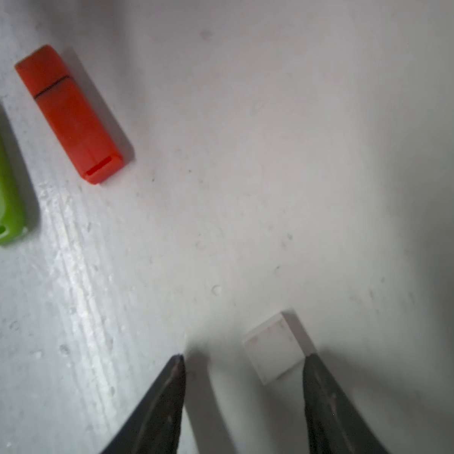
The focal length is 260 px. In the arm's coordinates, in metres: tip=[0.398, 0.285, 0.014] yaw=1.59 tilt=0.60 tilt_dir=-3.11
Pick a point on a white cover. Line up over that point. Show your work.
White cover: pixel (275, 345)
Going straight down, the gripper lands at: (245, 368)
Error right in the picture ≈ 0.011 m
Error up in the picture ≈ 0.009 m
Picture right, in the arm's axes = (cos(yaw), sin(yaw)) = (cos(1.59), sin(1.59)) = (-0.019, 1.000)
Picture up, in the arm's axes = (-sin(yaw), cos(yaw)) = (-1.000, -0.019)
Move = error right × picture right + error up × picture up = 0.011 × (-0.019, 1.000) + 0.009 × (-1.000, -0.019) = (-0.009, 0.011) m
New position = tip + move = (0.398, 0.285) + (-0.009, 0.011) = (0.389, 0.296) m
Distance to move = √((-0.009)² + 0.011²) = 0.014 m
Lined up before moving (within 0.02 m)? 0.014 < 0.02, so yes
